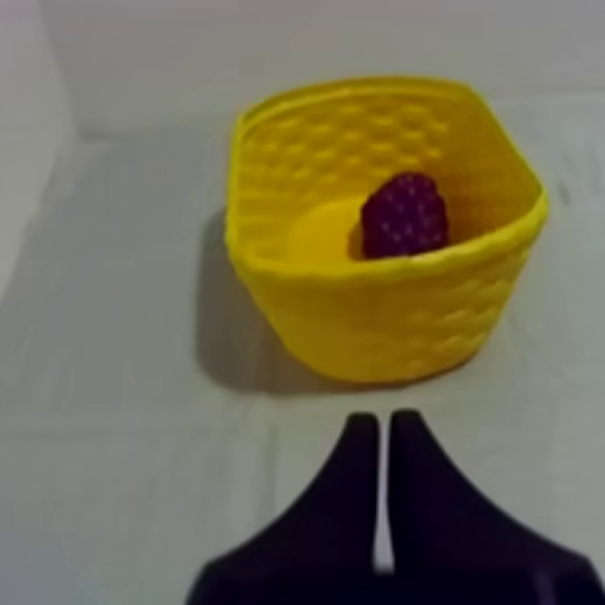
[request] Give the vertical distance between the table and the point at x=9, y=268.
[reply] 0 mm
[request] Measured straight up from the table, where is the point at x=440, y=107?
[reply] 88 mm
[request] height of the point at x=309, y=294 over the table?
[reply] 98 mm
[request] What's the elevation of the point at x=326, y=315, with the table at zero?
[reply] 80 mm
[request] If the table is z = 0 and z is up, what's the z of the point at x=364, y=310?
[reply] 82 mm
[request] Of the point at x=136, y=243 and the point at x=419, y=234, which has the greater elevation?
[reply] the point at x=419, y=234
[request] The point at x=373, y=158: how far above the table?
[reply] 40 mm
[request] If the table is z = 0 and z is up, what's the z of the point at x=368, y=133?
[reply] 64 mm
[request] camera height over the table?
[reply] 326 mm
